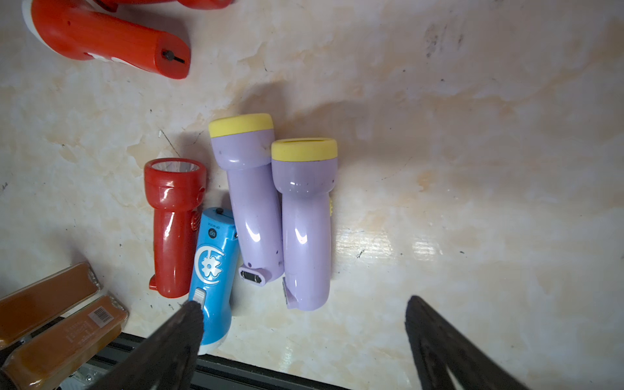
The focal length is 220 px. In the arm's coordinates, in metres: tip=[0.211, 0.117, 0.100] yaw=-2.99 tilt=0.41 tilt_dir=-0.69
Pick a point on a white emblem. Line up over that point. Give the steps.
White emblem: pixel (209, 272)
Where the gripper would land: (331, 248)
Offset right in the picture ≈ -0.102 m
Offset up in the picture ≈ -0.032 m
Picture right, in the arm's axes = (cos(yaw), sin(yaw)) = (cos(-2.99), sin(-2.99)) = (-0.989, -0.151)
Picture up, in the arm's axes = (-sin(yaw), cos(yaw)) = (0.151, -0.989)
Move = offset right × picture right + offset up × picture up = -0.102 × (-0.989, -0.151) + (-0.032) × (0.151, -0.989) = (0.096, 0.047) m
Target = tip + move = (0.211, 0.117) + (0.096, 0.047) = (0.307, 0.164) m
Length of the move = √(0.096² + 0.047²) = 0.107 m
Lined up already (within 0.02 m)? 0.107 ≥ 0.02, so no
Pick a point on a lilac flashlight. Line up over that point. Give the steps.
Lilac flashlight: pixel (304, 163)
Where the gripper would land: (331, 248)
Offset right in the picture ≈ -0.016 m
Offset up in the picture ≈ 0.057 m
Picture right, in the arm's axes = (cos(yaw), sin(yaw)) = (cos(-2.99), sin(-2.99)) = (-0.989, -0.151)
Picture up, in the arm's axes = (-sin(yaw), cos(yaw)) = (0.151, -0.989)
Move = offset right × picture right + offset up × picture up = -0.016 × (-0.989, -0.151) + 0.057 × (0.151, -0.989) = (0.024, -0.054) m
Target = tip + move = (0.211, 0.117) + (0.024, -0.054) = (0.235, 0.063) m
Length of the move = √(0.024² + (-0.054)²) = 0.059 m
Lined up already (within 0.02 m)? 0.059 ≥ 0.02, so no
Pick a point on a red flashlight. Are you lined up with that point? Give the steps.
Red flashlight: pixel (174, 176)
Where the gripper would land: (331, 248)
Offset right in the picture ≈ -0.121 m
Offset up in the picture ≈ 0.045 m
Picture right, in the arm's axes = (cos(yaw), sin(yaw)) = (cos(-2.99), sin(-2.99)) = (-0.989, -0.151)
Picture up, in the arm's axes = (-sin(yaw), cos(yaw)) = (0.151, -0.989)
Move = offset right × picture right + offset up × picture up = -0.121 × (-0.989, -0.151) + 0.045 × (0.151, -0.989) = (0.126, -0.026) m
Target = tip + move = (0.211, 0.117) + (0.126, -0.026) = (0.337, 0.091) m
Length of the move = √(0.126² + (-0.026)²) = 0.129 m
Lined up (within 0.02 m)? 0.129 ≥ 0.02, so no
